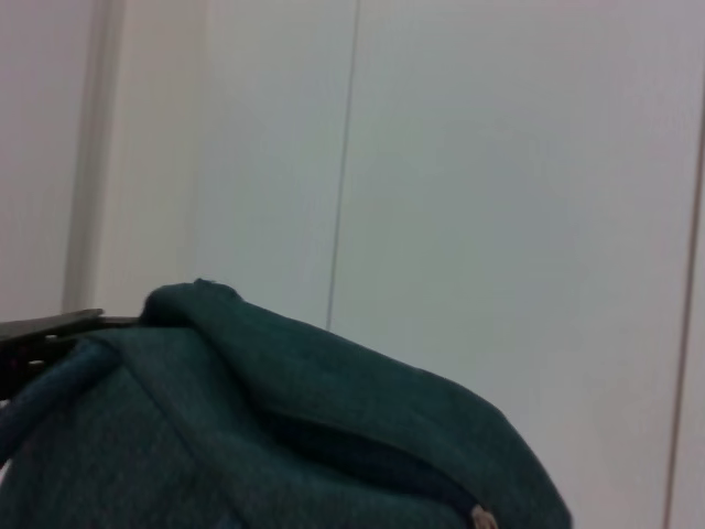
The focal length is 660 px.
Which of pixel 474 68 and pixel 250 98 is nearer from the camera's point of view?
pixel 474 68

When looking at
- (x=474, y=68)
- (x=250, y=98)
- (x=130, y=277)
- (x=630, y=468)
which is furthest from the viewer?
(x=130, y=277)

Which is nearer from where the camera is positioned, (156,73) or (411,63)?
(411,63)

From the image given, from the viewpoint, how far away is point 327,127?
703 mm

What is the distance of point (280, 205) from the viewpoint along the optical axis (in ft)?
2.492

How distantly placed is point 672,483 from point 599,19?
322 mm

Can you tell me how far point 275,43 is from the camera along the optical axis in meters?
0.769

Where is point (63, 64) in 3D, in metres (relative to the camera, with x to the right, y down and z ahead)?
(-0.479, -0.327, 1.089)

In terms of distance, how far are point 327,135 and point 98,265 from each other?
0.588m

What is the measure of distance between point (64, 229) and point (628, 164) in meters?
0.947

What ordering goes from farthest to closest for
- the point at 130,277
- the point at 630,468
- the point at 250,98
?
the point at 130,277 > the point at 250,98 > the point at 630,468

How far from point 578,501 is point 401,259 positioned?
253mm

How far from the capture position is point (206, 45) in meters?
0.879

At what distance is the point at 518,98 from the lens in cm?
52.9

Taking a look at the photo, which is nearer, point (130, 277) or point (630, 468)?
point (630, 468)

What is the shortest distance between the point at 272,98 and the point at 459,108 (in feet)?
0.918

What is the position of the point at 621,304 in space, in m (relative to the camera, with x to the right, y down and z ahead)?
(0.181, 0.026, 0.464)

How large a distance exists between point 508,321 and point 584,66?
0.199 m

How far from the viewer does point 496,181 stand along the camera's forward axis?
0.542m

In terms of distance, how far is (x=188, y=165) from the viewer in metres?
0.908

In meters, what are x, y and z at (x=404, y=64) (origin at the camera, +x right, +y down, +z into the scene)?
(0.042, -0.188, 0.621)

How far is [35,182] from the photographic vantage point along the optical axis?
1.085 m

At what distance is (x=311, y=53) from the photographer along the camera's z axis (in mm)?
724
